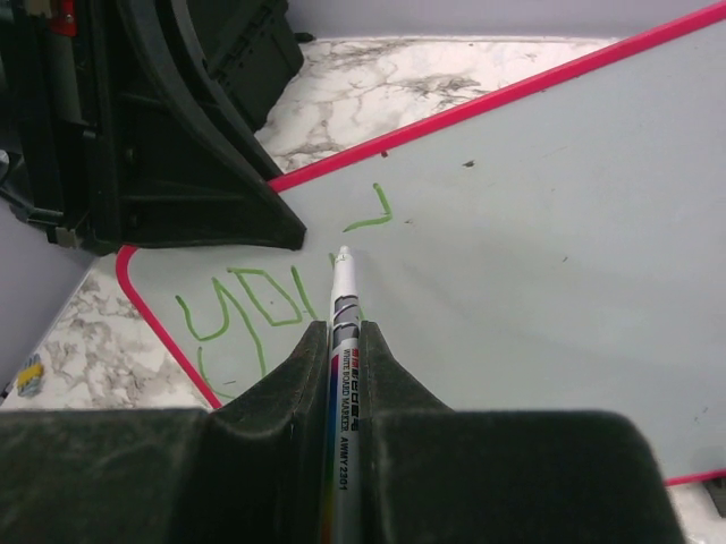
### how far away is the surface at 415,156 from the camera in this shot
That's 19.4 cm.

### how far away is the surface at 179,305 from the camera in this shot
That's 23.6 cm.

### how far away is the whiteboard marker seen at 344,297 from the camera in this shot
That's 15.5 cm.

### how far away is the surface at 524,48 from the camera in this shot
That's 53.2 cm.

### how far away is the surface at 449,116 from the camera in this shot
That's 18.4 cm.

### how far away is the surface at 43,158 from the camera in this shot
That's 15.1 cm.

